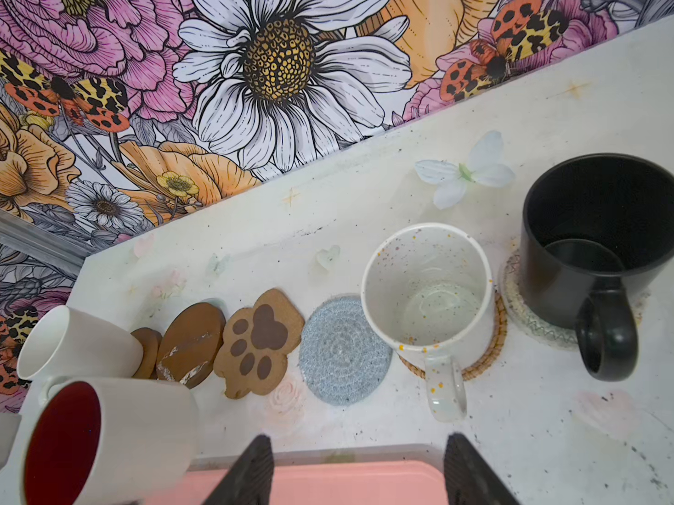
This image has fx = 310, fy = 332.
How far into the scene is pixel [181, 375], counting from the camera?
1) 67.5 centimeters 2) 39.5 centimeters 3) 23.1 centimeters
2) 39.5 centimeters
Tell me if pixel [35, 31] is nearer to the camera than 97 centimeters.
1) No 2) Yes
2) Yes
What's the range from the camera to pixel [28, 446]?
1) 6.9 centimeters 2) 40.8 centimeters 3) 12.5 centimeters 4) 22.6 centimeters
4) 22.6 centimeters
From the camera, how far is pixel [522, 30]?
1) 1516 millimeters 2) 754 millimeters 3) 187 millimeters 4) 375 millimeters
4) 375 millimeters
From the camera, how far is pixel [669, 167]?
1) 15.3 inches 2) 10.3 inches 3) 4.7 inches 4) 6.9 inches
2) 10.3 inches
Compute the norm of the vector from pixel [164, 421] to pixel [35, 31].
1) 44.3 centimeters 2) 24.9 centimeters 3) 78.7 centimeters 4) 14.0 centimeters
1) 44.3 centimeters
